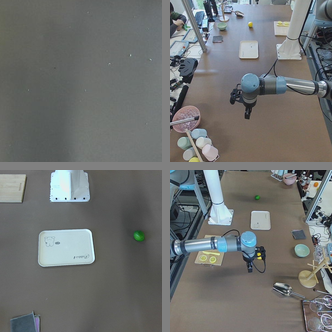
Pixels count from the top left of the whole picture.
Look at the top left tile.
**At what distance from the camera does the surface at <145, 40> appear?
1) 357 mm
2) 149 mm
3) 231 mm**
1)

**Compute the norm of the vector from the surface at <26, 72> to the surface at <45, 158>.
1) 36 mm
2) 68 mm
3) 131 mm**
3)

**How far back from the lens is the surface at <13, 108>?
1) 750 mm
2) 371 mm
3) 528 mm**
2)

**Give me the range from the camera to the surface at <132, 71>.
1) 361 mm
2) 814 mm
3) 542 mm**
1)

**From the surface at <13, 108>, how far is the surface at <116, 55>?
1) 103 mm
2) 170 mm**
2)

